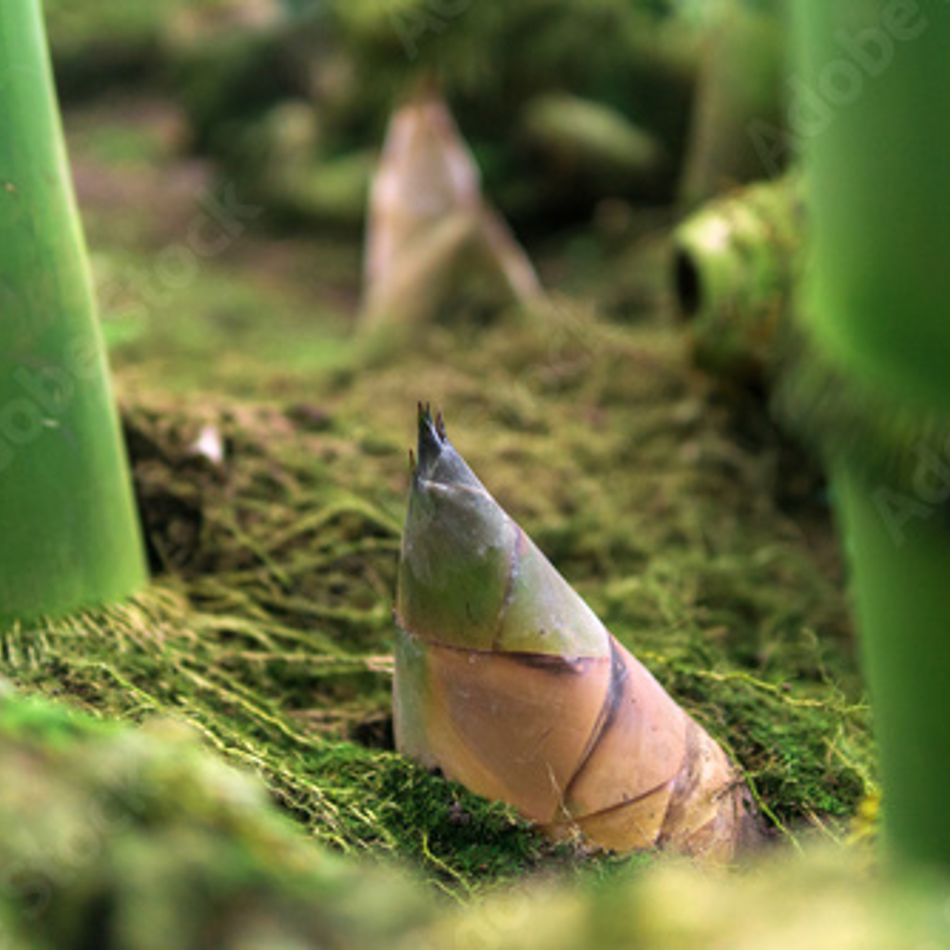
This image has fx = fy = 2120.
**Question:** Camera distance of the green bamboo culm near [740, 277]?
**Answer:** Approx. 5.8 ft.

